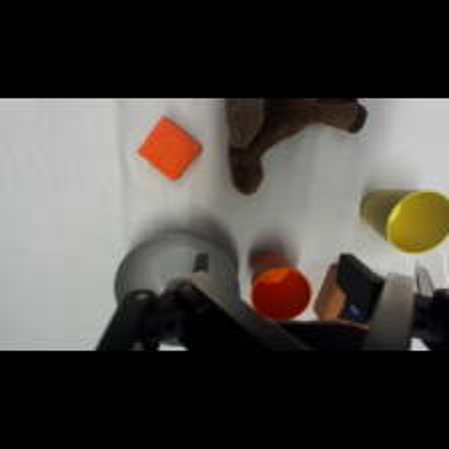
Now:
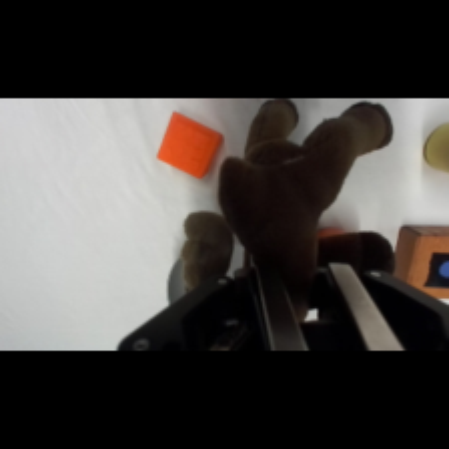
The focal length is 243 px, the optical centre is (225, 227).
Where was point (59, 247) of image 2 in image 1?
[13, 209]
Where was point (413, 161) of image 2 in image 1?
[351, 213]
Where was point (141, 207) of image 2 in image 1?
[110, 191]
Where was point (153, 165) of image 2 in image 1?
[132, 157]
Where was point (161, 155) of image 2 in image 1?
[142, 151]
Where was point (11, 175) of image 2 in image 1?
out of view
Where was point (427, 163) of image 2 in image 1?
[362, 217]
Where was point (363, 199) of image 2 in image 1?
[307, 234]
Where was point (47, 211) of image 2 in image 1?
[10, 171]
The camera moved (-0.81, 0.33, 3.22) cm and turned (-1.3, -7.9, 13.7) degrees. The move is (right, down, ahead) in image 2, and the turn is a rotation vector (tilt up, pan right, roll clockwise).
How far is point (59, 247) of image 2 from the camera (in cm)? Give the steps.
Match in image 1: (13, 209)
Lens distortion: small
With the camera's turn undone = (13, 209) rotated by (1.3, 7.9, -13.7) degrees = (67, 248)
Parallax in x = 67 - 59 = 8 px, too small to triangulate
Estimated depth ≈ 37.2 cm
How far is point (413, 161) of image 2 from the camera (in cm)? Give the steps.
Match in image 1: (351, 213)
Lens distortion: small
With the camera's turn undone = (351, 213) rotated by (1.3, 7.9, -13.7) degrees = (389, 170)
Parallax in x = 389 - 413 = -24 px
Pixels from centre = 389 - 225 = 164 px
Depth = (focal length · move right - pixels from centre · move ahead) / parallax = (243 · (-0.81) - 164 · 3.22) / (-24) = (-196.83 - 528.08) / (-24) = -724.91 / (-24) = 30.2 cm
